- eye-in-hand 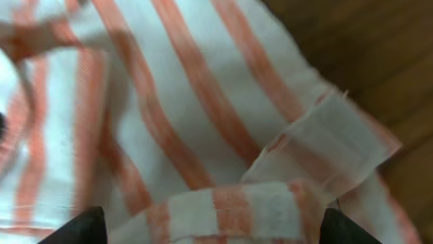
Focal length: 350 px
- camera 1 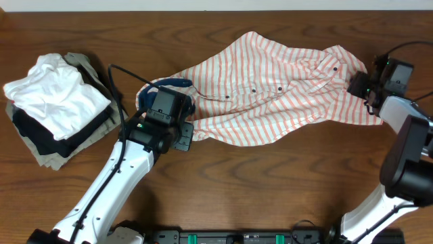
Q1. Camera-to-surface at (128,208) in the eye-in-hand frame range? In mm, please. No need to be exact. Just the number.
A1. 130

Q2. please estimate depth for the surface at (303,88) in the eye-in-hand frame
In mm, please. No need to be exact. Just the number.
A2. 130

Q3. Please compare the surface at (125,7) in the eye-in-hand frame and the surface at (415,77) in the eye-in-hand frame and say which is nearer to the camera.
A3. surface at (415,77) in the eye-in-hand frame

